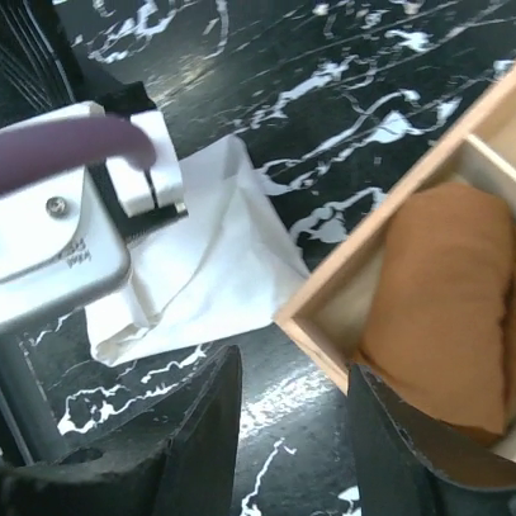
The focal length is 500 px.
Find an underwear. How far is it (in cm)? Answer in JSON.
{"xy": [203, 271], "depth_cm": 27.3}
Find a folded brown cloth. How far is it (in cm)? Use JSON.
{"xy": [457, 304], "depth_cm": 20.2}
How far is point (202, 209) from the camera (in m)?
0.279
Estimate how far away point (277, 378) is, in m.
0.269
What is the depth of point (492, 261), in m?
0.207
